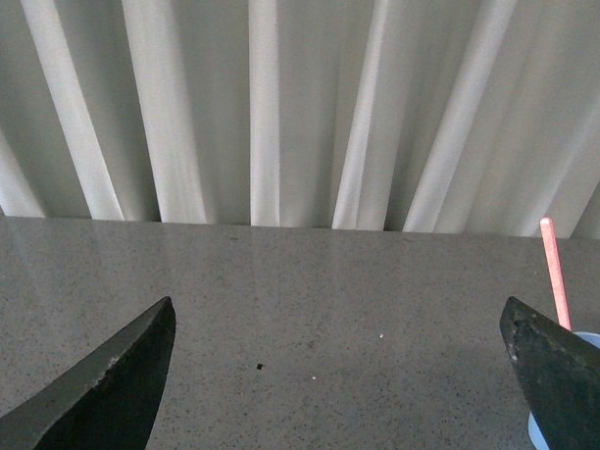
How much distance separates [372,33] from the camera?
472 millimetres

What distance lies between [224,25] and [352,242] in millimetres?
359

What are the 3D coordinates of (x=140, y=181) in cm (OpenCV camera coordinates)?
(-26.6, -7.2, 65.1)

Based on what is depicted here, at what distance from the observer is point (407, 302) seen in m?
0.507

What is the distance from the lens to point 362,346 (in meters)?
0.443

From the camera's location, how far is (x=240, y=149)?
61.1 centimetres

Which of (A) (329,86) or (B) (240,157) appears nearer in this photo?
(A) (329,86)

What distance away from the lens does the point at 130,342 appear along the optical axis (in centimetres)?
7.8

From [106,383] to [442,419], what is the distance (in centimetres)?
37.9

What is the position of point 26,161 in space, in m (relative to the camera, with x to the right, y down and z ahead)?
(-0.442, -0.103, 0.626)

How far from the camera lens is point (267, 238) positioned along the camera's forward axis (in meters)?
0.628

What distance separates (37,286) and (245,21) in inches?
17.65

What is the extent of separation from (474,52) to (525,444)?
1.422 ft

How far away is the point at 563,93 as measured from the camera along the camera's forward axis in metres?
0.534

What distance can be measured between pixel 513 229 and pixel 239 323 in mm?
488

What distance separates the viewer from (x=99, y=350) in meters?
0.076

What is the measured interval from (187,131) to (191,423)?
1.254 feet

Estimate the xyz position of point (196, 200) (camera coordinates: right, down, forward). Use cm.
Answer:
(-16.8, -4.0, 63.4)

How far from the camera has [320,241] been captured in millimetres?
624

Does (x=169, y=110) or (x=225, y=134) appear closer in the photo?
(x=169, y=110)

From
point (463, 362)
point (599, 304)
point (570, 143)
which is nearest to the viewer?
point (463, 362)

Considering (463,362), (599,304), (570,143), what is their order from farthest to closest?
(570,143) → (599,304) → (463,362)

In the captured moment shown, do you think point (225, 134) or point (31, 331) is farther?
point (225, 134)
